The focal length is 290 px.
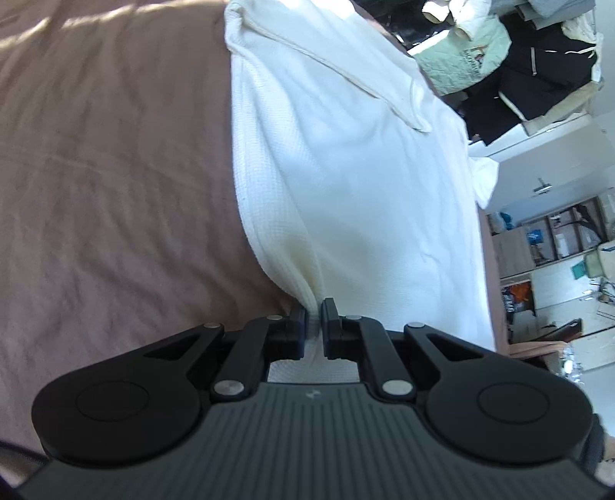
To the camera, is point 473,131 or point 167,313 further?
point 473,131

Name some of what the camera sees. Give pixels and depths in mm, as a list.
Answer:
- white garment (346,162): 272 mm
- brown bedsheet (115,173): 132 mm

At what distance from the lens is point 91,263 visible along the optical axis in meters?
0.11

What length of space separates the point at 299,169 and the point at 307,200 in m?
0.03

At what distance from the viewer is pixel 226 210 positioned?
0.18 m

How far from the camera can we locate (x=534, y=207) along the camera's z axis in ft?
8.15

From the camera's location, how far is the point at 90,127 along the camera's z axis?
0.405ft

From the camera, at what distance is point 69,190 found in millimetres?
110

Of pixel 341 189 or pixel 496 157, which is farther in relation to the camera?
pixel 496 157

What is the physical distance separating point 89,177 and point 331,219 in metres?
0.17

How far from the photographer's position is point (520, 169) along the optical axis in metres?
2.56

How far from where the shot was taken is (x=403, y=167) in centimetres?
36.4

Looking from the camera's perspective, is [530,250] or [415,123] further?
[530,250]

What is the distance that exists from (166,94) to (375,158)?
0.23m

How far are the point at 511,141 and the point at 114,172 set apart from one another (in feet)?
12.22

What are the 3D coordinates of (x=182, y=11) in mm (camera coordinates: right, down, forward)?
(-123, -221, 189)

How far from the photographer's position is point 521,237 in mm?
2508

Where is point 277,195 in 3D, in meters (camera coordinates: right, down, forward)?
(-0.019, -0.027, 0.167)
